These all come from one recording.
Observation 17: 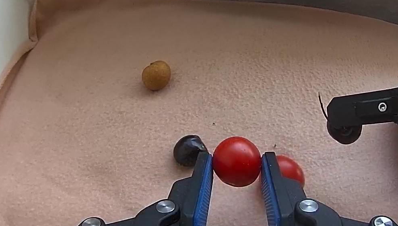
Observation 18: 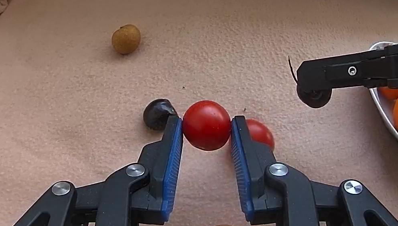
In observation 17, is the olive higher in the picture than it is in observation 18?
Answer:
no
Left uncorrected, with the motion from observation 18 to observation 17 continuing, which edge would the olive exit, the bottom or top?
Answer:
bottom
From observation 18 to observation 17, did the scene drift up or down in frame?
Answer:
down
